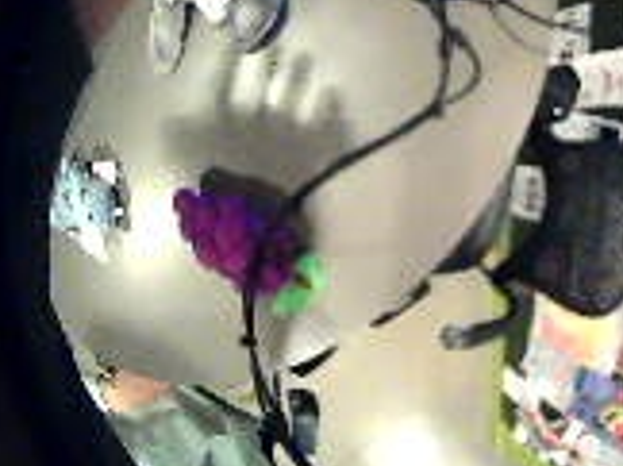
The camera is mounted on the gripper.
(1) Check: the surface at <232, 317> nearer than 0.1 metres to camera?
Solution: no
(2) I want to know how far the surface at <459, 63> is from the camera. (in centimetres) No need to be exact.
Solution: roughly 27 centimetres
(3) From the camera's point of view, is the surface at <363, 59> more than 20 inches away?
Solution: no
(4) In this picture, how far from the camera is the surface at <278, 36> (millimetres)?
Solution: roughly 249 millimetres
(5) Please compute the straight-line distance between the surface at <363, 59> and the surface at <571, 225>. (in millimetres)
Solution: roughly 568 millimetres
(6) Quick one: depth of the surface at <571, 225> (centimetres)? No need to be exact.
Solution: roughly 46 centimetres
